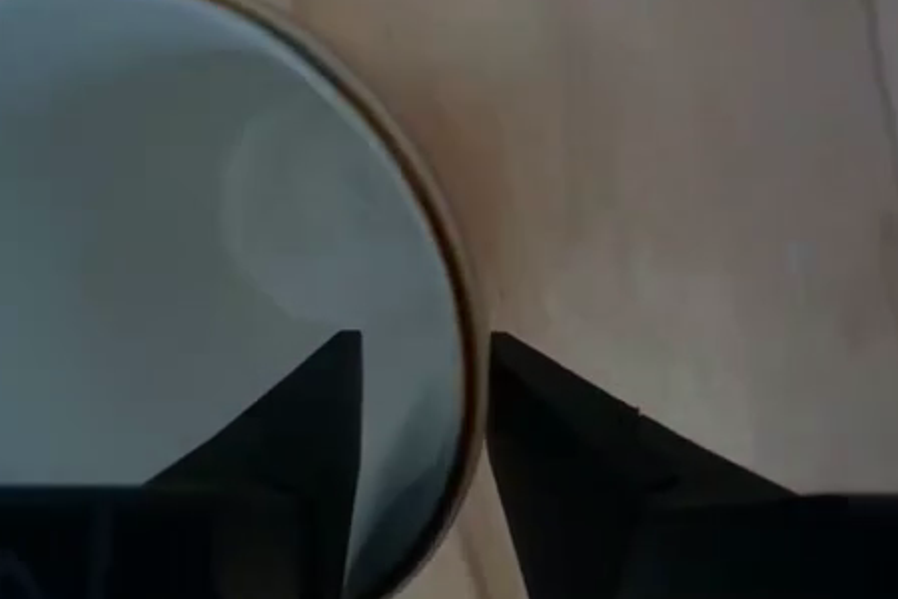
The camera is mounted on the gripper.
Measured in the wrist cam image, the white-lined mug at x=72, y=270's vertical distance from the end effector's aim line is 0.4 cm up.
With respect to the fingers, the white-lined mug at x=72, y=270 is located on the left.
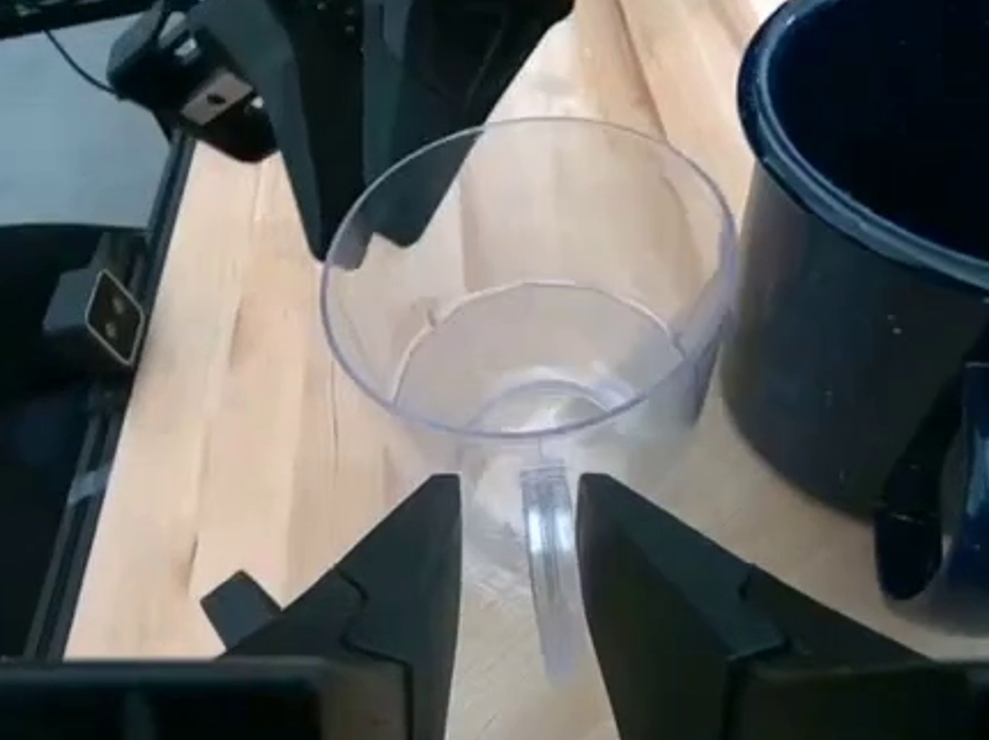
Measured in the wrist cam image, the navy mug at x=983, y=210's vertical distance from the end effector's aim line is 2.9 cm up.
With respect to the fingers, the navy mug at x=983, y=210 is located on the right.
